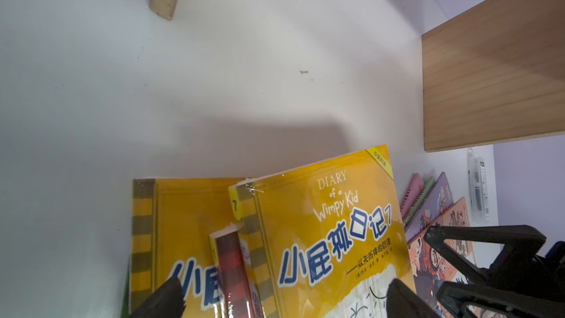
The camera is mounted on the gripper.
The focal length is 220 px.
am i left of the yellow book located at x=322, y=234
yes

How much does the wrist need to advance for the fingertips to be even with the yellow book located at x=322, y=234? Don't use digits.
five centimetres

